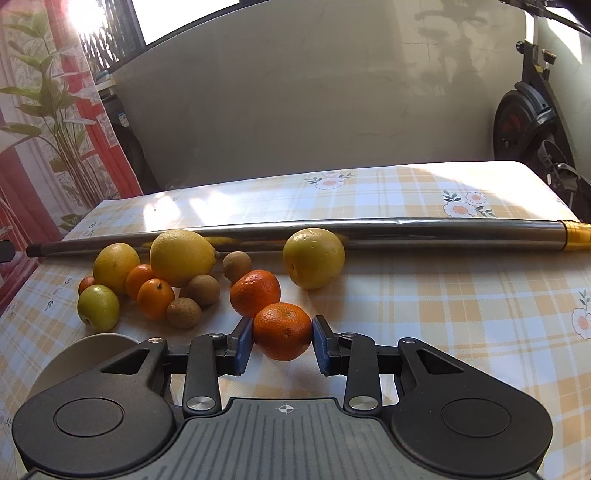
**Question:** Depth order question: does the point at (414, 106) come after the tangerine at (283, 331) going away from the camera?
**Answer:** yes

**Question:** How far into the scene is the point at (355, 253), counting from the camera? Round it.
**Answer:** 0.24 metres

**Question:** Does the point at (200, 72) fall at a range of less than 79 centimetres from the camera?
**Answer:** no

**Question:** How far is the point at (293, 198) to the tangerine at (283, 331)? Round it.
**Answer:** 0.25 metres

